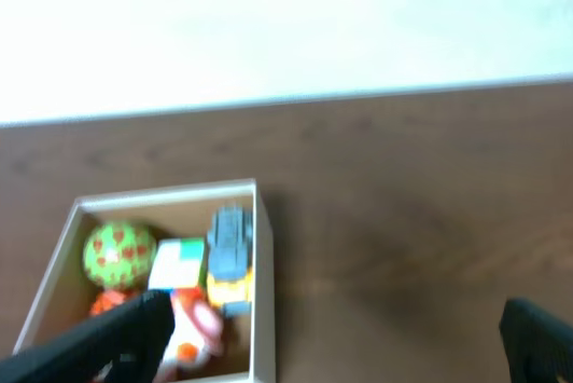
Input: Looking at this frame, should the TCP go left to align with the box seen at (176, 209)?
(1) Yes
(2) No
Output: (1)
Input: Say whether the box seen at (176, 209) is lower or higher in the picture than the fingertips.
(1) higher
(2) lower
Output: (1)
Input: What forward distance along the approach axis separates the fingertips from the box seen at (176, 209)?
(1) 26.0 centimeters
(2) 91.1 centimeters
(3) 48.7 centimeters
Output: (1)
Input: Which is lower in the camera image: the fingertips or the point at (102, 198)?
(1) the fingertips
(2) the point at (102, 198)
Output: (1)
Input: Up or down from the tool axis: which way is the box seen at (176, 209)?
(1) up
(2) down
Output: (2)
